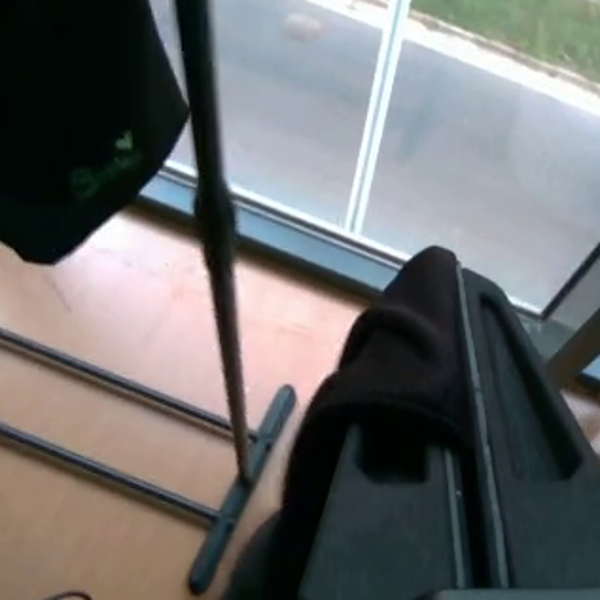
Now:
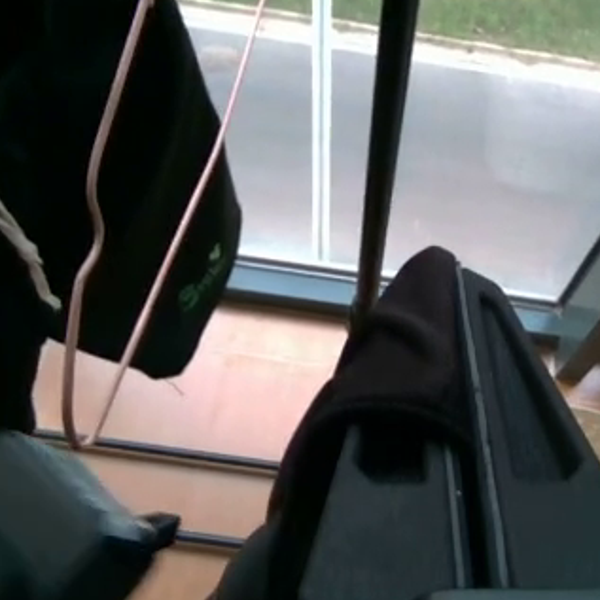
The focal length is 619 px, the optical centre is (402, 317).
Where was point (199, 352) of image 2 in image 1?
[151, 277]
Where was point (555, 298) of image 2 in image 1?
[539, 310]
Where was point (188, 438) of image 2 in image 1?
[112, 360]
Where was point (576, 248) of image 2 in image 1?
[571, 261]
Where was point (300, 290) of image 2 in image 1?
[272, 239]
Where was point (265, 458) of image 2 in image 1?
[189, 402]
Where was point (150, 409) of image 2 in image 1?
[82, 322]
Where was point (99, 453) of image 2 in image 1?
[15, 352]
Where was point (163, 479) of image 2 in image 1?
[74, 396]
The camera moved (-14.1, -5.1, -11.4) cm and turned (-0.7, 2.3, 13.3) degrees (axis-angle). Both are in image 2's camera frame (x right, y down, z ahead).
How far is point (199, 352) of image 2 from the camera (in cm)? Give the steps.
Same point in image 1: (151, 277)
Lens distortion: small
Without the rotation = (151, 277) rotated by (0.7, -2.3, -13.3) degrees = (118, 331)
Disparity in x = 118 − 199 = -81 px
Pixels from centre = 118 − 402 = -284 px
Depth = (focal length × move right − pixels from centre × move ahead) / disparity = (619 × (-14.1) − (-284) × (-11.4)) / (-81) = (-8727.9 − 3237.6) / (-81) = -11965.5 / (-81) = 147.7 cm
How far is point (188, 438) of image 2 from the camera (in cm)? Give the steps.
Same point in image 1: (112, 360)
Lens distortion: small
Without the rotation = (112, 360) rotated by (0.7, -2.3, -13.3) degrees = (99, 423)
Disparity in x = 99 − 188 = -89 px
Pixels from centre = 99 − 402 = -303 px
Depth = (focal length × move right − pixels from centre × move ahead) / disparity = (619 × (-14.1) − (-303) × (-11.4)) / (-89) = (-8727.9 − 3454.2) / (-89) = -12182.1 / (-89) = 136.9 cm
